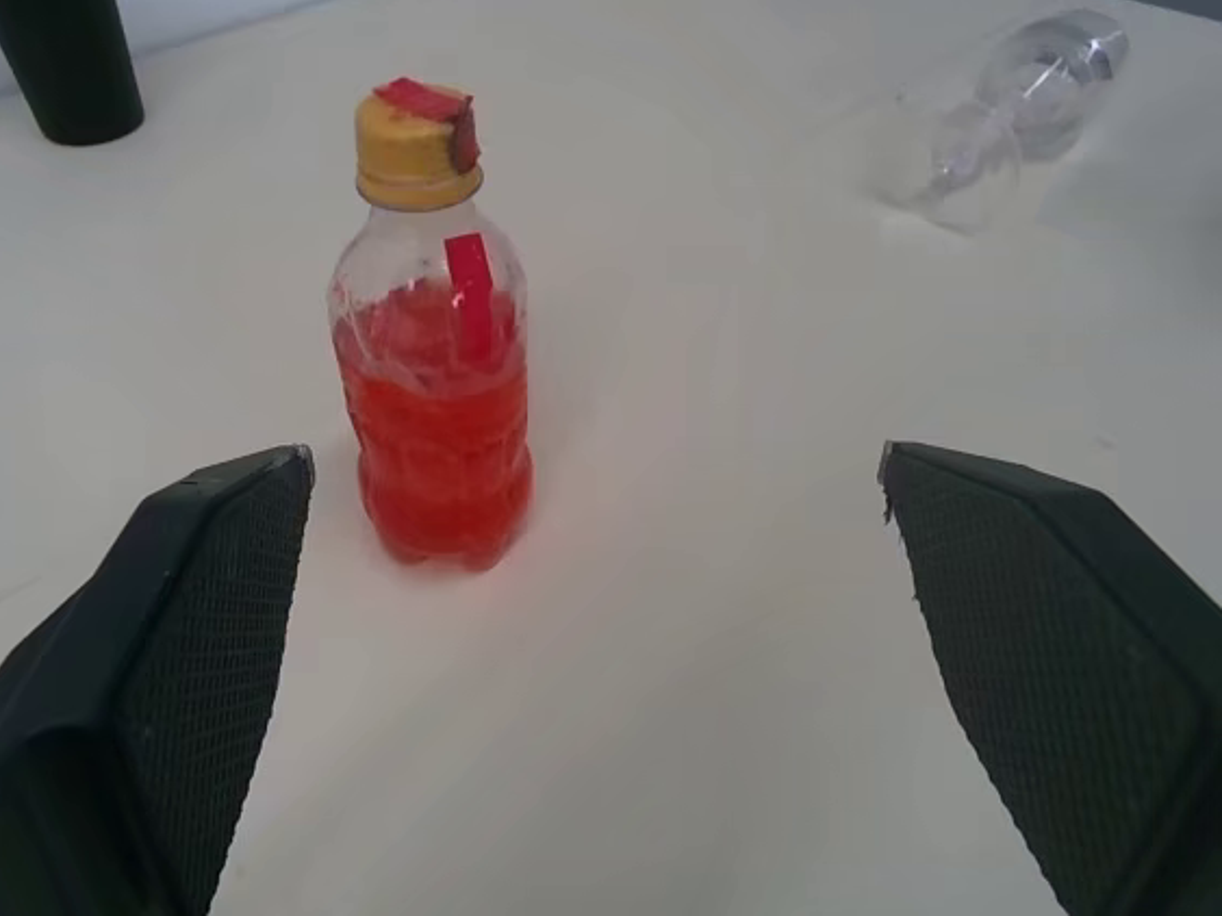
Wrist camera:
Vertical direction in the photo, the yellowish cap @ (409, 172) to the bright red-orange translucent liquid: down.
To be horizontally centred in the photo, the yellowish cap @ (409, 172) would need to move right.
